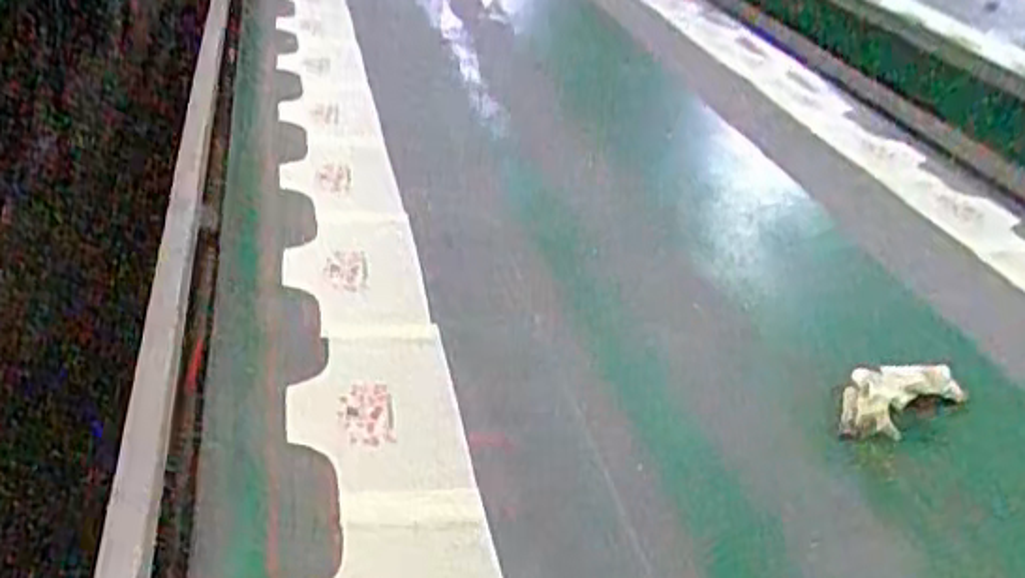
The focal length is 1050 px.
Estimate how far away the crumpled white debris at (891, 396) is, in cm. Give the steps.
Opposite edges: (841, 404), (966, 399)
True size ≈ 12.5 cm
Apparent size = √((966 − 841)² + (404 − 399)²) = 125 px
Distance from the camera = focal length × true size / apparent size = 1050 × 12.5 / 125 = 105.0 cm
